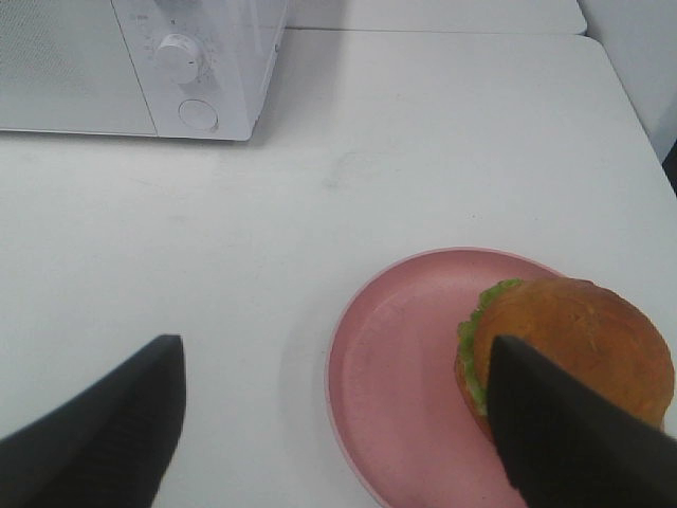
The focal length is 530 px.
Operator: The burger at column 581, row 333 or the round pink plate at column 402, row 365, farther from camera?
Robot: The round pink plate.
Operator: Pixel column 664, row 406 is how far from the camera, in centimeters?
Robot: About 26.7 centimeters.
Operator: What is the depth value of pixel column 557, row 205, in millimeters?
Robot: About 482 millimeters.
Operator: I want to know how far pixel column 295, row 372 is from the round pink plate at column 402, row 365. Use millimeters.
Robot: About 76 millimeters.
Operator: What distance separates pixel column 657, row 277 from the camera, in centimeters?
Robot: About 42.9 centimeters.
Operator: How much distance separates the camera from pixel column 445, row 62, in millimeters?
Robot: About 639 millimeters.
